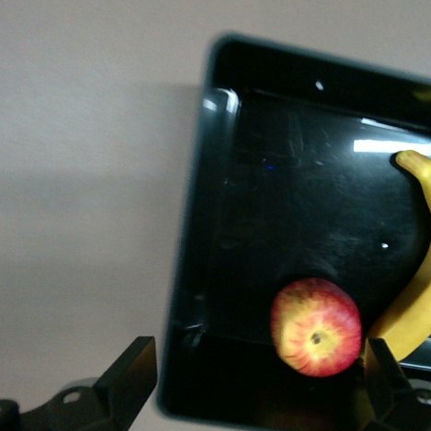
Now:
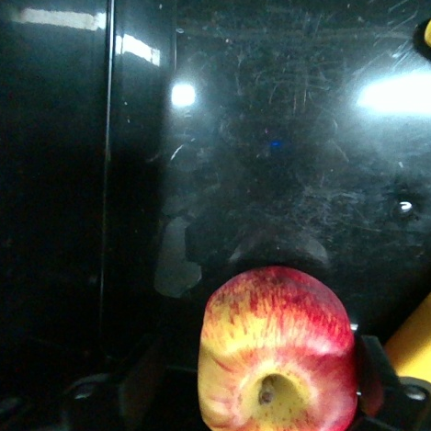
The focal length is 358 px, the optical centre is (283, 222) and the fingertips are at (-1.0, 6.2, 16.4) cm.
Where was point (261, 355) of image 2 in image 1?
[316, 319]
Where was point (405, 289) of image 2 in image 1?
[383, 293]
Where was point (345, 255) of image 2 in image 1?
[350, 272]
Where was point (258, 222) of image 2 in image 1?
[303, 252]
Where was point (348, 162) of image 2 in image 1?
[354, 221]
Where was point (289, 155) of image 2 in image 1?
[321, 216]
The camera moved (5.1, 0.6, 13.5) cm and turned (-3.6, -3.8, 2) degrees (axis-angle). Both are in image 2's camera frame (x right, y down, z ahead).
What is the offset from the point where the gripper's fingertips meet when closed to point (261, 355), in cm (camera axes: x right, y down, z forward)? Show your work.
In image 1: (316, 319)
Lens distortion: small
Without the rotation = (316, 319) rotated by (3.6, 3.8, -2) degrees = (342, 294)
Parallax in x = 342 - 261 = 81 px
Pixels from centre = 342 - 283 = 59 px
Depth = (focal length * move right - pixels from centre * move ahead) / parallax = (358 * 5.1 - 59 * 13.5) / 81 = (1825.8 - 796.5) / 81 = 1029.3 / 81 = 12.7 cm
Right of the camera = (x - centre x) * depth / focal length = (261 - 283) * 12.7 / 358 = -0.8 cm
Down from the camera = (y - centre y) * depth / focal length = (355 - 222) * 12.7 / 358 = 4.7 cm
From the fingertips = (right, down, depth) - fingertips = (-0.8, 4.7, 12.7) - (-1.0, 6.2, 16.4) = (0.2, -1.5, -3.7) cm
Is that point where the fingertips would close? no
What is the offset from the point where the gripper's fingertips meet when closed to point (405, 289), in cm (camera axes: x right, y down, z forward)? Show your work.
In image 1: (383, 293)
Lens distortion: small
Without the rotation = (383, 293) rotated by (3.6, 3.8, -2) degrees = (410, 267)
Parallax in y = 267 - 289 = -22 px
Pixels from centre = 267 - 222 = 45 px
Depth = (focal length * move down - pixels from centre * move ahead) / parallax = (358 * 0.6 - 45 * 13.5) / (-22) = (214.8 - 607.5) / (-22) = -392.7 / (-22) = 17.8 cm
Right of the camera = (x - centre x) * depth / focal length = (405 - 283) * 17.8 / 358 = 6.1 cm
Down from the camera = (y - centre y) * depth / focal length = (289 - 222) * 17.8 / 358 = 3.3 cm
From the fingertips = (right, down, depth) - fingertips = (6.1, 3.3, 17.8) - (-1.0, 6.2, 16.4) = (7.1, -2.9, 1.4) cm
Is that point where the fingertips would close? no
